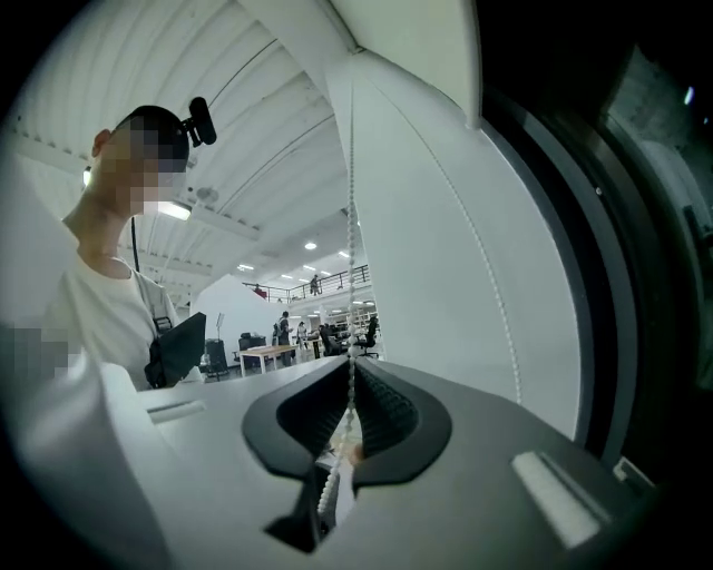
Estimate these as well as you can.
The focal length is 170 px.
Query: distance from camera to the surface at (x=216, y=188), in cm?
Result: 136 cm
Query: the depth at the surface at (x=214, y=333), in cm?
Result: 356 cm
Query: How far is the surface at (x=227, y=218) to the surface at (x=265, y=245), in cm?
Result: 64 cm
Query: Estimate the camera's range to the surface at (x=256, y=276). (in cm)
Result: 450 cm
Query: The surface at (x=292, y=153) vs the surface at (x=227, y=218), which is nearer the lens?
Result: The surface at (x=292, y=153)
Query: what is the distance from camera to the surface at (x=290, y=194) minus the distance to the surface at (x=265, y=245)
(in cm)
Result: -49 cm
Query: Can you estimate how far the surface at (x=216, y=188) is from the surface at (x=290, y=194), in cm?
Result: 83 cm
